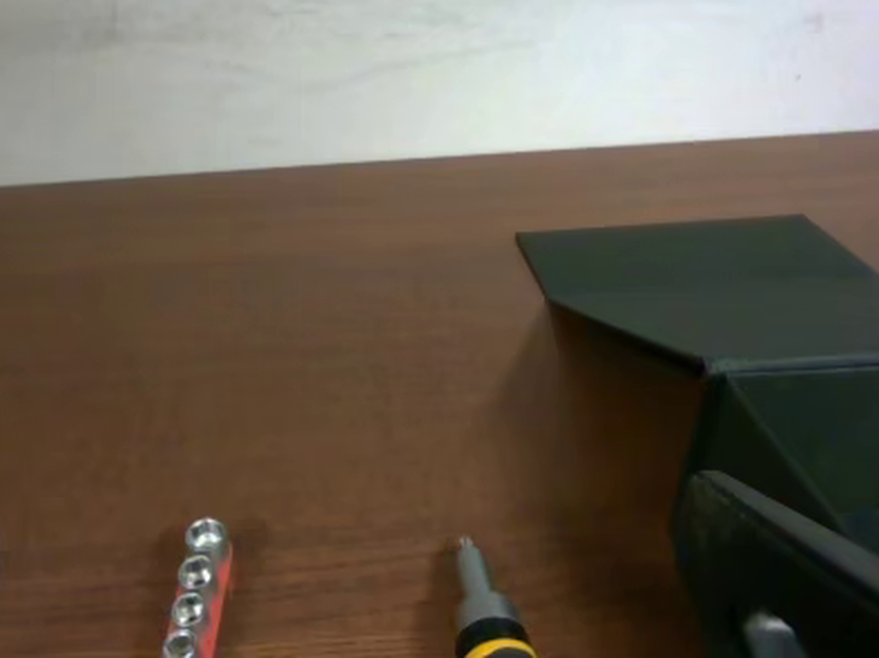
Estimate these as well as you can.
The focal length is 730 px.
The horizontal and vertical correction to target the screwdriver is 4.8 cm to the right and 14.0 cm down.
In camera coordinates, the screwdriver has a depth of 23.7 cm.
